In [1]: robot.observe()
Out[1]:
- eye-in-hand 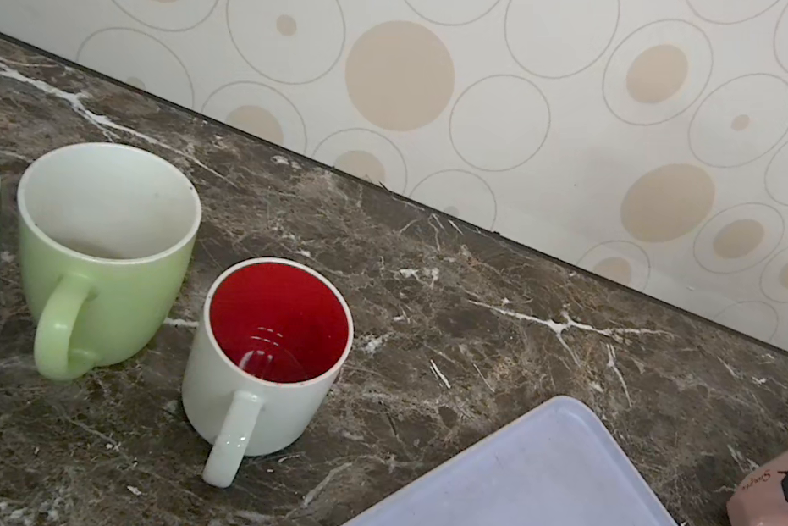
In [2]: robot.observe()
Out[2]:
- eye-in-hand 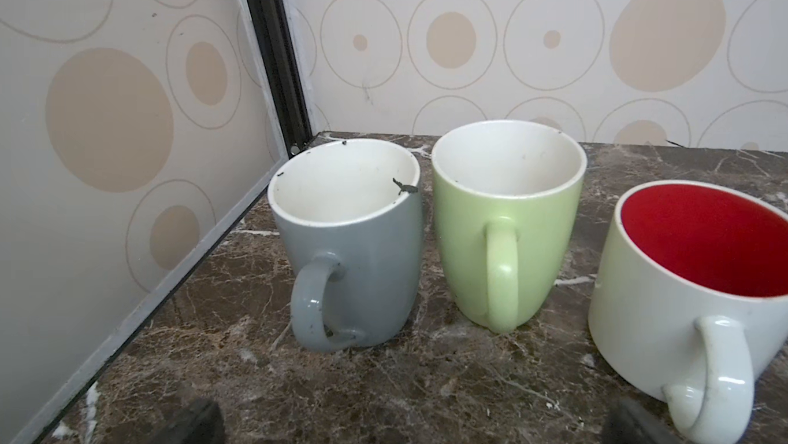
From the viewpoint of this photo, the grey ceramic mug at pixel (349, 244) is 180 mm away.
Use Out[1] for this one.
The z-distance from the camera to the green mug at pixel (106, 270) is 270 mm.
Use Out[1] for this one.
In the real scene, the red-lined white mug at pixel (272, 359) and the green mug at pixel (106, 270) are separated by 139 mm, point to point.
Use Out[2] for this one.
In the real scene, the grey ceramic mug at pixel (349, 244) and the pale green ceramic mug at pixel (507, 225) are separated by 74 mm, point to point.
